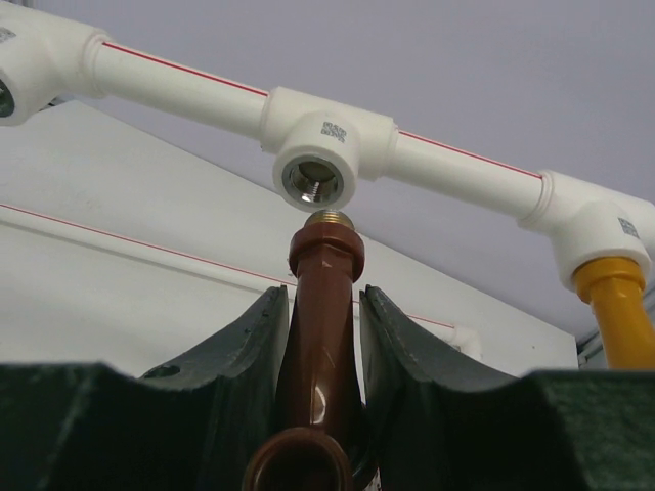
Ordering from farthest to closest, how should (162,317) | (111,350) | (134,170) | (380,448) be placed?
(134,170) > (162,317) > (111,350) > (380,448)

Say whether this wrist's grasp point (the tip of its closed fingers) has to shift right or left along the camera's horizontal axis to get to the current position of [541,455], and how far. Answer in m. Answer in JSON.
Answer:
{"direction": "right", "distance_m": 0.020}

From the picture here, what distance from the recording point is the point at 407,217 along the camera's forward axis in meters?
0.698

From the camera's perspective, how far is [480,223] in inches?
25.81

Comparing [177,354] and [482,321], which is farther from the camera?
[482,321]

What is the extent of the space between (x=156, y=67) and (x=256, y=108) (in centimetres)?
5.4

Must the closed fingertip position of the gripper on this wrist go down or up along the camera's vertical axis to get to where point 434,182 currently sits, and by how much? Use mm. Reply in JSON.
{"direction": "up", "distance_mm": 54}

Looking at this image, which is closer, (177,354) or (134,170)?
(177,354)

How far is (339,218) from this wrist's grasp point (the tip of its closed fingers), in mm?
30

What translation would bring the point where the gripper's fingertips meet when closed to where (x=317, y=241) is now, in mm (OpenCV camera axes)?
(-2, -21, -10)

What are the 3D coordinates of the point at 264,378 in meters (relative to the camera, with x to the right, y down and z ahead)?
(-0.016, 0.032, 0.099)

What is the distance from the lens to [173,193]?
27.91 inches

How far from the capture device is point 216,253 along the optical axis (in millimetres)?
636

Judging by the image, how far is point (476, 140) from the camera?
0.583 metres

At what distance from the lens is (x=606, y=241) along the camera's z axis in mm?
190

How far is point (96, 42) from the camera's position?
0.636 feet

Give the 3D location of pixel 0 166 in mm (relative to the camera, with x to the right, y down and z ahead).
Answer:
(-544, -141, 656)

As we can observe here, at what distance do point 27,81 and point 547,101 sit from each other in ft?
1.833

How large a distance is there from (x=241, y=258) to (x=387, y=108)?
1.064ft

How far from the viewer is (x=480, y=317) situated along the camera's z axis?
0.673 meters

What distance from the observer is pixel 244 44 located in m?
0.625

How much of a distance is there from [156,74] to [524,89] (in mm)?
491

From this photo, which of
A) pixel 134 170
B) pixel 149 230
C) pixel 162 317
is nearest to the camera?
pixel 162 317

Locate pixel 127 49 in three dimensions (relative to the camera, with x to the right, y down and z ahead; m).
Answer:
(-0.100, -0.101, 0.197)

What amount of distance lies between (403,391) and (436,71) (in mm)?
564

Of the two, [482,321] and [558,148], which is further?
[482,321]
